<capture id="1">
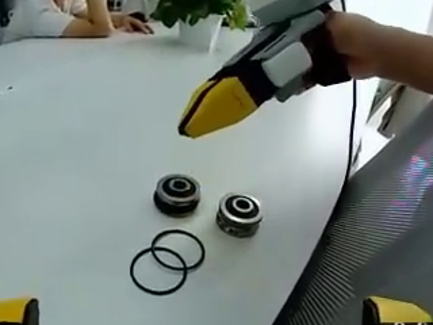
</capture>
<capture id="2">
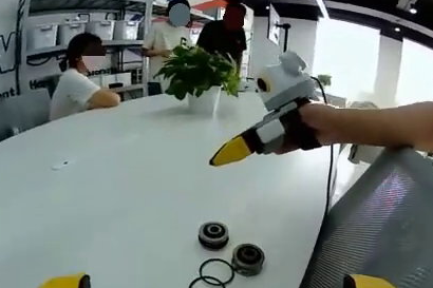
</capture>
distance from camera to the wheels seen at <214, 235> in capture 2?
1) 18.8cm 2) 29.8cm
2
